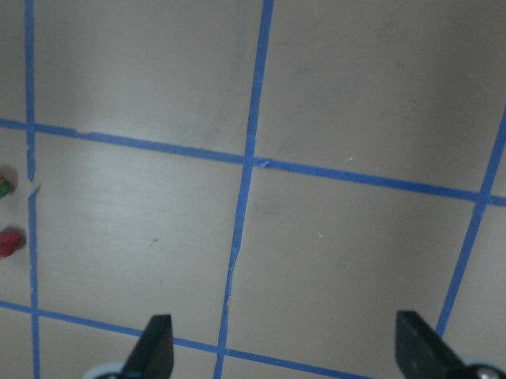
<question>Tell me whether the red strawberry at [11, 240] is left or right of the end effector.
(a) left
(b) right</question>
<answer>(a) left</answer>
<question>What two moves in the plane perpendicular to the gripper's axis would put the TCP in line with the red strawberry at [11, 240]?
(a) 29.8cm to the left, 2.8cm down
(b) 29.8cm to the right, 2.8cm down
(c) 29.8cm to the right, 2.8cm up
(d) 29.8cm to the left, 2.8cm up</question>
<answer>(a) 29.8cm to the left, 2.8cm down</answer>
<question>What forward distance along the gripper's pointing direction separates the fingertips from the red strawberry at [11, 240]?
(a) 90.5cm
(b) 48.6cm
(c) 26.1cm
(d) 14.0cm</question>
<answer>(c) 26.1cm</answer>
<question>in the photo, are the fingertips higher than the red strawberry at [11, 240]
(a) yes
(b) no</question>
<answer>(b) no</answer>
